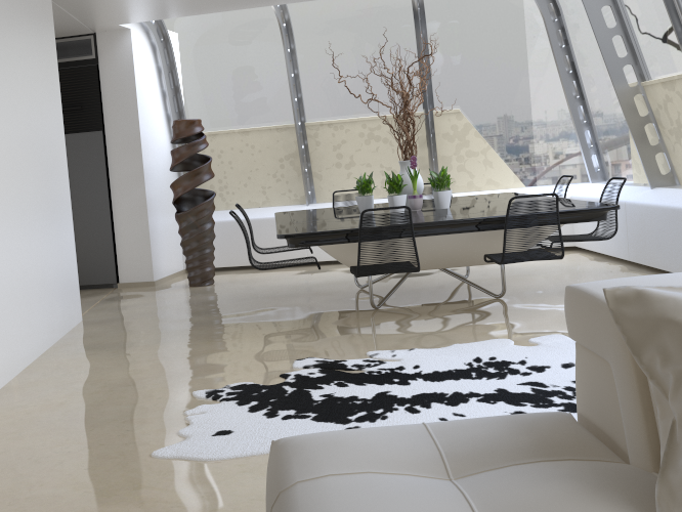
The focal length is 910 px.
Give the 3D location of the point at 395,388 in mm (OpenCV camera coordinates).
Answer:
(291, 708, 4937)

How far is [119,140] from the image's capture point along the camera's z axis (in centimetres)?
1009

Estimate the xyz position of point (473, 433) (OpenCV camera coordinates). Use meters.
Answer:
(0.36, 0.48, 2.54)

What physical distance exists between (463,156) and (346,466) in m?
8.74

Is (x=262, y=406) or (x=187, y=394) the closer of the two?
(x=262, y=406)

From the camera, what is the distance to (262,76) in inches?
425

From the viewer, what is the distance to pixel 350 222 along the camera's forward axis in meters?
7.05

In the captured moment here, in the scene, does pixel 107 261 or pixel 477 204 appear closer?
pixel 477 204

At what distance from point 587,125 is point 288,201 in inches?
145

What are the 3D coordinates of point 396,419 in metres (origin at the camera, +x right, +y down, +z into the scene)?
(0.26, 0.77, 4.38)

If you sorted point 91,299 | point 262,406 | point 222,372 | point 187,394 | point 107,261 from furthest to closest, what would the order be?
point 107,261 → point 91,299 → point 222,372 → point 187,394 → point 262,406

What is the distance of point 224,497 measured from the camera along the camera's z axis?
3.56 m

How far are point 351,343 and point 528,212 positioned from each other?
4.90 ft

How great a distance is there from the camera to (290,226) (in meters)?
7.15

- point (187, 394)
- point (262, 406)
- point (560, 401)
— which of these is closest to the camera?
point (560, 401)

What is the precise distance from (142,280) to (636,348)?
865 cm

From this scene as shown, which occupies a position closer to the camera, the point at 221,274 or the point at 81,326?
the point at 81,326

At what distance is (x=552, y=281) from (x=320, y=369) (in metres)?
3.47

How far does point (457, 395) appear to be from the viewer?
4708mm

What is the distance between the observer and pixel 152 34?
10357 millimetres

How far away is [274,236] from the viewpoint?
10929mm

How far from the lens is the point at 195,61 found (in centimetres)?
1085

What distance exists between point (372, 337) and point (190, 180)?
3960 millimetres
